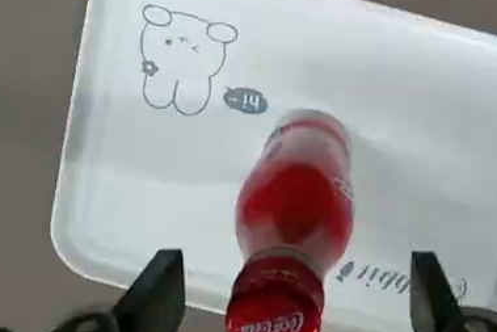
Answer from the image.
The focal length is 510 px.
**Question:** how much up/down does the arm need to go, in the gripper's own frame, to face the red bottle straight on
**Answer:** 0.4in up.

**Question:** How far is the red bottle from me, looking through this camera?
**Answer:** 7.6in.

